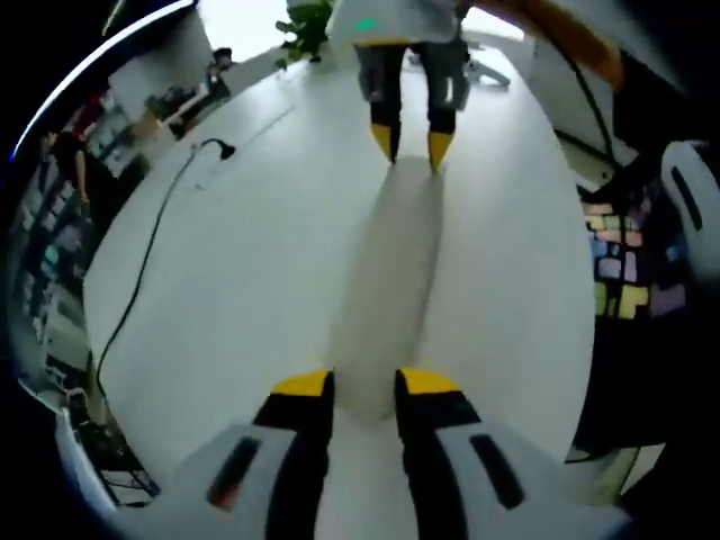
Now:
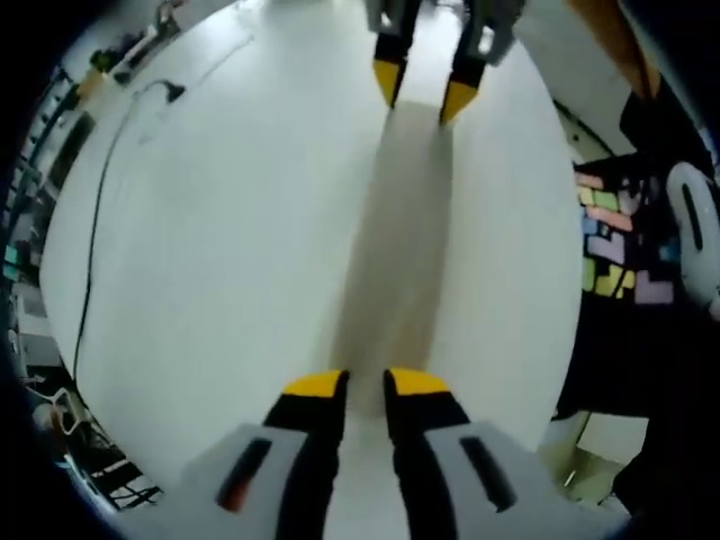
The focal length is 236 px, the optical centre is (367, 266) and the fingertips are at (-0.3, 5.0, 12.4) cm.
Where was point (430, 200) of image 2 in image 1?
[420, 232]
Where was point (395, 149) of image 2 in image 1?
[394, 196]
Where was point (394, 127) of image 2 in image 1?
[395, 178]
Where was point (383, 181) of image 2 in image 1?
[381, 221]
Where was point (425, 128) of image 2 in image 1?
[421, 176]
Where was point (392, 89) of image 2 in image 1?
[389, 147]
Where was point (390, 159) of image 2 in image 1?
[389, 204]
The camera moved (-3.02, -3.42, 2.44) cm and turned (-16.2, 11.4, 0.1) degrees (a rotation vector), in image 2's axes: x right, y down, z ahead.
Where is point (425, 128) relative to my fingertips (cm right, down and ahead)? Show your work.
Same point in image 1: (421, 176)
Lens distortion: too large to triangulate
Depth by eye ≈ 15.8 cm
Right of the camera ≈ 4.6 cm
Down from the camera ≈ -10.8 cm
From the fingertips = (right, down, depth) − fingertips = (4.6, -10.8, 15.8) − (-0.3, 5.0, 12.4) = (4.9, -15.8, 3.4) cm
Is that point where the fingertips would close? no
